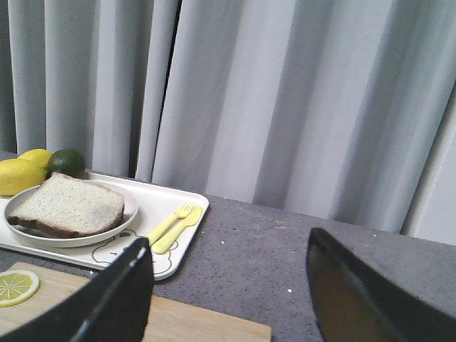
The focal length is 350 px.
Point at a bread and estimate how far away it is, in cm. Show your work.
Location: (68, 206)
Opposite edges: (30, 197), (120, 223)
Apparent span = sqrt((120 - 30)**2 + (223 - 197)**2) = 94 px
Actual span ~ 13.7 cm
Distance = focal length * actual span / apparent span = 350 * 13.7 / 94 = 51.0 cm
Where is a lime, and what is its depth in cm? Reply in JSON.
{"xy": [67, 162], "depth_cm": 64.9}
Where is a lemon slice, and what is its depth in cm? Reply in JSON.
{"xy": [19, 284], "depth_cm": 40.3}
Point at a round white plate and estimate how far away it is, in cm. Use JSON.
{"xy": [38, 238], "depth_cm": 47.1}
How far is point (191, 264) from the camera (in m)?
0.510
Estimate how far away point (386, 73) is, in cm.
64.0
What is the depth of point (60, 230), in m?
0.488
